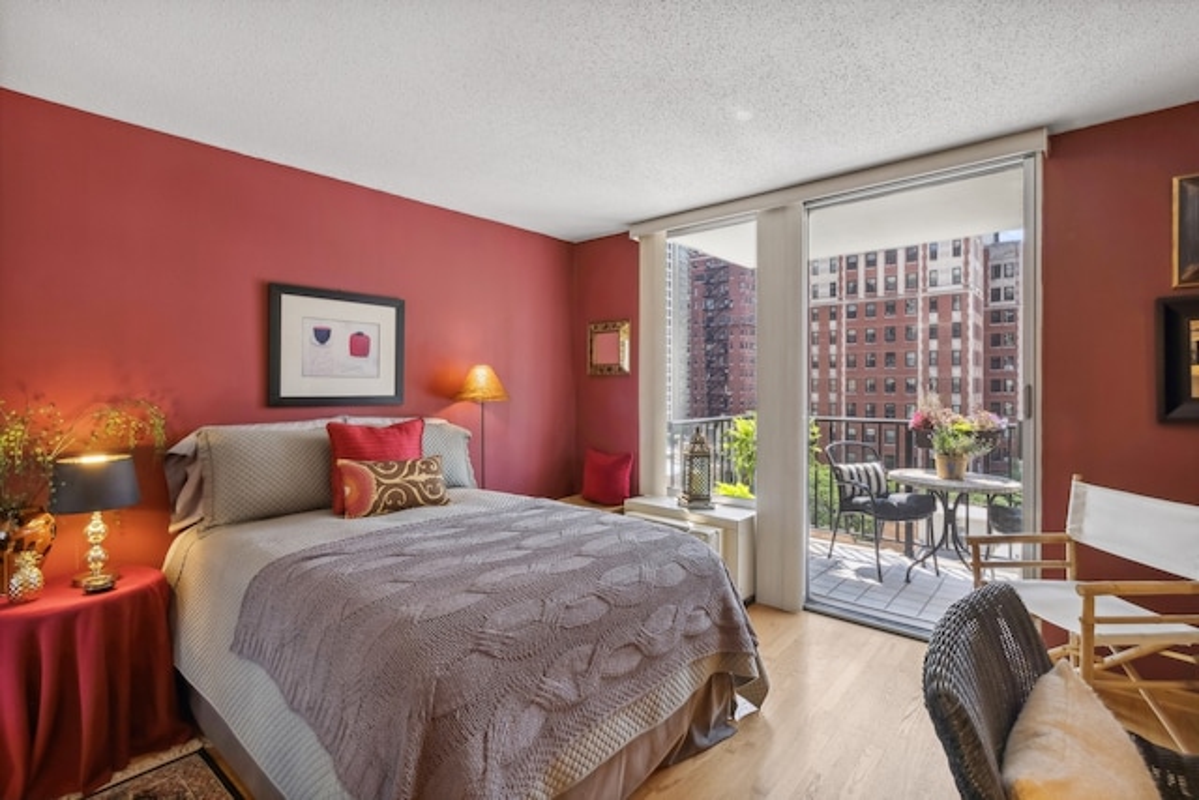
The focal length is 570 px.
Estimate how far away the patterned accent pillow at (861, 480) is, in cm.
407.4
